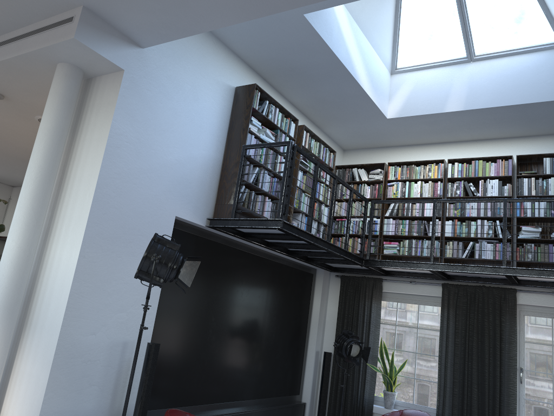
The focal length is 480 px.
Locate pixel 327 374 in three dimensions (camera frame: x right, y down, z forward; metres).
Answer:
(0.74, 2.73, 7.06)

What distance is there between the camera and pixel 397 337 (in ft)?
23.0

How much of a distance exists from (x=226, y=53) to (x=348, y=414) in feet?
17.0

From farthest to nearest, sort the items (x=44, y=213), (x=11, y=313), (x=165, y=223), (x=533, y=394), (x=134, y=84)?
(x=533, y=394) > (x=165, y=223) > (x=134, y=84) > (x=44, y=213) > (x=11, y=313)

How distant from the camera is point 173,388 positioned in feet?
16.0

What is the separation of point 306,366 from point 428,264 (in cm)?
255

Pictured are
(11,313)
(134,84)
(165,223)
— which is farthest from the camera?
(165,223)

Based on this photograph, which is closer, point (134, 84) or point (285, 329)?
point (134, 84)

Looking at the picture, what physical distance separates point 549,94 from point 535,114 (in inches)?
15.5

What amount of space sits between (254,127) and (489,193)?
3425 millimetres

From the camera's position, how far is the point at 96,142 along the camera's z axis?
4.21 metres

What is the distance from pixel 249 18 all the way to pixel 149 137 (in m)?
1.50

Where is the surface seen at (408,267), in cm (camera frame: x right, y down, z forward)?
(170, 101, 617)

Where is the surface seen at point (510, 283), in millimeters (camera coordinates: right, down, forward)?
(3061, 1242, 6287)

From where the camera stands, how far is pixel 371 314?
711 centimetres

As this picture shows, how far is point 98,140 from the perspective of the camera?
13.8ft

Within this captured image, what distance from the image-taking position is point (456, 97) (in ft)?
20.9

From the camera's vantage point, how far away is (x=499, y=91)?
6.11 m

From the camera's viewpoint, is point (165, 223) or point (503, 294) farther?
point (503, 294)

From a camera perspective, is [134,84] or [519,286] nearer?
[134,84]

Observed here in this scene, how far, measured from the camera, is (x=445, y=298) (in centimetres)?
661

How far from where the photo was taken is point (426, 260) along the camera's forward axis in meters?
6.98

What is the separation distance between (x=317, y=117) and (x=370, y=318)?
307 centimetres
